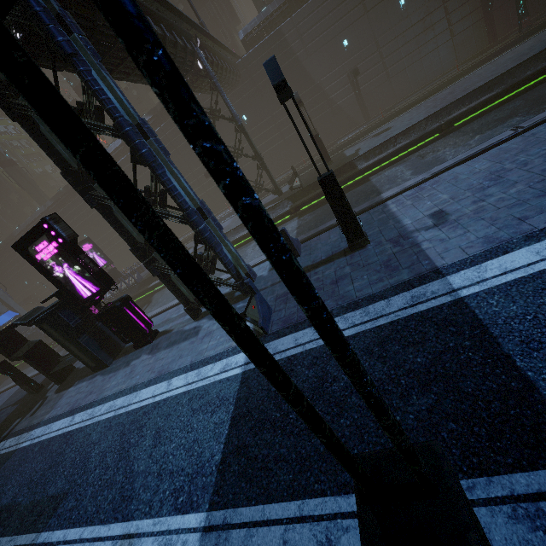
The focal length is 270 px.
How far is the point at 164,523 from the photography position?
4.71 m

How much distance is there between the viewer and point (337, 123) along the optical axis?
30531 mm

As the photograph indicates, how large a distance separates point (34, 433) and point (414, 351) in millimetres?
14395

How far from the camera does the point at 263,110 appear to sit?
30.7 metres

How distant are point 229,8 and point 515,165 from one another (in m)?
46.3

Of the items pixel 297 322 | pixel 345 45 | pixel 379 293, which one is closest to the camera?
pixel 379 293

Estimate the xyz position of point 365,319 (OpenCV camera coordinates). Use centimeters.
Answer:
(203, 102, 597)

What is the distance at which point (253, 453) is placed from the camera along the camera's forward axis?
4.85 m

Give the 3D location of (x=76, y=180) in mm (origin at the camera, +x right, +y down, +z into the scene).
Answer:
(-6246, -2940, 8672)

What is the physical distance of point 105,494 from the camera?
6.05 meters

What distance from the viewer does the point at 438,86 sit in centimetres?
2295

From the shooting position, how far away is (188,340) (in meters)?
10.0

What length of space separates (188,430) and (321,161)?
78.7ft

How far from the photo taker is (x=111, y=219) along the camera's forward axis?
9.32 m

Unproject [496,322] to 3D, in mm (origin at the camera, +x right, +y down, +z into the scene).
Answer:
(3550, 794, 4344)

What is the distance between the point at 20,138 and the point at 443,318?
80818 millimetres

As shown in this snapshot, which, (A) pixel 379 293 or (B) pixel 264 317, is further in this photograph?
(B) pixel 264 317

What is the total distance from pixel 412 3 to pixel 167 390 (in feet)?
120

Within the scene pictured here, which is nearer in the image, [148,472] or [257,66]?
[148,472]

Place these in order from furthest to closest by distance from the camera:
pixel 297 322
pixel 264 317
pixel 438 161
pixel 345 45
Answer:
1. pixel 345 45
2. pixel 438 161
3. pixel 264 317
4. pixel 297 322

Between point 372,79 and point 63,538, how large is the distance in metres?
37.0

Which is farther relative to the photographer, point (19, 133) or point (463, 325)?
point (19, 133)

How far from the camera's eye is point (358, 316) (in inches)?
242
